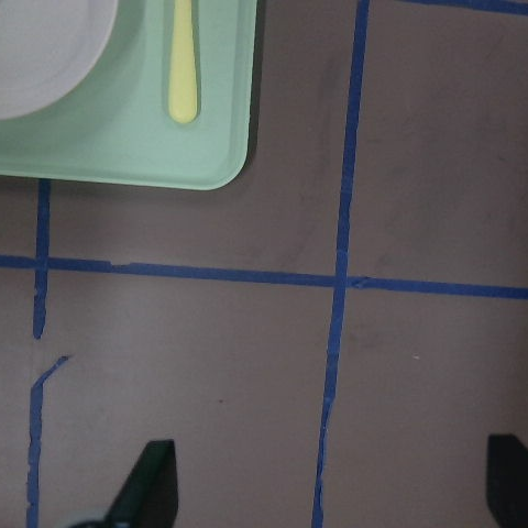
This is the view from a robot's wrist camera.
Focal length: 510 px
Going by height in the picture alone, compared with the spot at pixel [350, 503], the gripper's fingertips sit higher.
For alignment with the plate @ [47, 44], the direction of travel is left.
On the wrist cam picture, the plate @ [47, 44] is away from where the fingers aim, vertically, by 0.203m up.
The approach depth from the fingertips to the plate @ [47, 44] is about 0.252m.
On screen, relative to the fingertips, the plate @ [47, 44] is higher.
